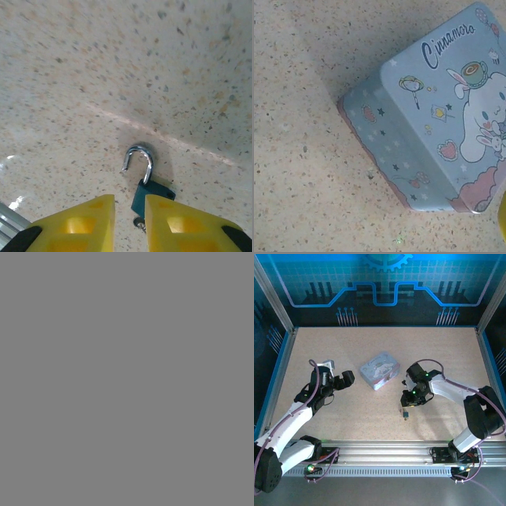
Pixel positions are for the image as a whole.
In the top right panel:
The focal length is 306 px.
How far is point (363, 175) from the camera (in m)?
0.266
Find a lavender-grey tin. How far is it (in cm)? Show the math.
Position in the image: (444, 123)
Opposite edges: (406, 48), (500, 186)
Apparent span = sqrt((500 - 406)^2 + (186 - 48)^2) = 167 px
Actual span ≈ 12.7 cm
Depth = focal length * actual span / apparent span = 306 * 12.7 / 167 = 23.3 cm
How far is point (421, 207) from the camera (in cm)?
25.3
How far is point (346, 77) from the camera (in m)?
0.293
